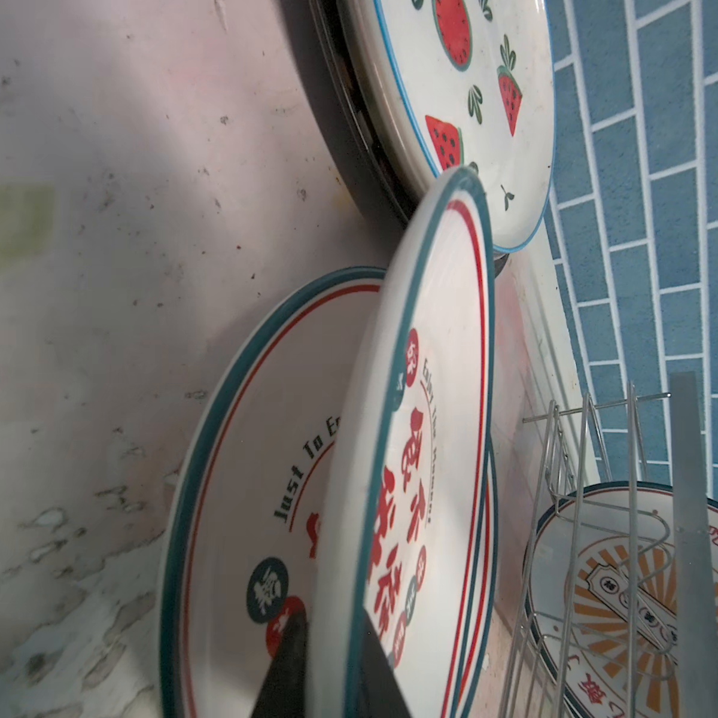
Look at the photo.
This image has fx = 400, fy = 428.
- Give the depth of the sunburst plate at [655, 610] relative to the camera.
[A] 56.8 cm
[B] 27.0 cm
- [B] 27.0 cm
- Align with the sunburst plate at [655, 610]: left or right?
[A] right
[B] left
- [A] right
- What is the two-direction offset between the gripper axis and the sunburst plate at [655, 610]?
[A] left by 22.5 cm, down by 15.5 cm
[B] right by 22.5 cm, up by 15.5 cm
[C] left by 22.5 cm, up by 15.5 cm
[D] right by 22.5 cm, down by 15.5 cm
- [D] right by 22.5 cm, down by 15.5 cm
